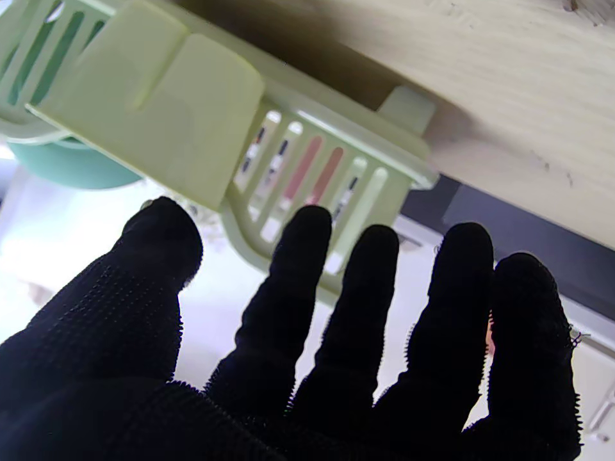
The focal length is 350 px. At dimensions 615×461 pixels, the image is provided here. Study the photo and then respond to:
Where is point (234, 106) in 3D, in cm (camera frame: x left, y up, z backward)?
(5.1, 8.7, -24.9)

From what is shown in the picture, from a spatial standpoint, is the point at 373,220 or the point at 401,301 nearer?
the point at 373,220

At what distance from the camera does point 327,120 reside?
280mm

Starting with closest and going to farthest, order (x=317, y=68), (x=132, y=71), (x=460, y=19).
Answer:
(x=460, y=19) → (x=132, y=71) → (x=317, y=68)

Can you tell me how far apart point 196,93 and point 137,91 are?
1.42 inches

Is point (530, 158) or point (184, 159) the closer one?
point (184, 159)

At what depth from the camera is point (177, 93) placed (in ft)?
0.771

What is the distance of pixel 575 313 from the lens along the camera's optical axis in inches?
20.54

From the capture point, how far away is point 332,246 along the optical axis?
0.982 feet

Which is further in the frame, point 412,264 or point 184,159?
point 412,264

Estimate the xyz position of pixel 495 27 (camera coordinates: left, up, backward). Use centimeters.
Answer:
(-9.2, 9.9, -16.9)

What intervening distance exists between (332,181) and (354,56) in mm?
105

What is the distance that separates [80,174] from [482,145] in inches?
14.68

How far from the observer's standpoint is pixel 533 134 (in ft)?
0.844

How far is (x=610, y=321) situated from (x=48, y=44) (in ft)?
2.475

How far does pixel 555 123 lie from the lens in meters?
0.225

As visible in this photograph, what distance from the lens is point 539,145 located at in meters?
0.269

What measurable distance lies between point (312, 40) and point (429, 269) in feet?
1.594

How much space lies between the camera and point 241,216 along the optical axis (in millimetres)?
292

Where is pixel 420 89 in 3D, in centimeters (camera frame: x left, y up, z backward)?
(-9.4, 11.6, -29.0)

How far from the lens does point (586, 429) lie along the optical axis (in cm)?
49.2

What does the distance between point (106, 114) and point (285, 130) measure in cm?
12.8

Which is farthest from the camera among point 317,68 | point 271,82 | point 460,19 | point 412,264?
point 412,264
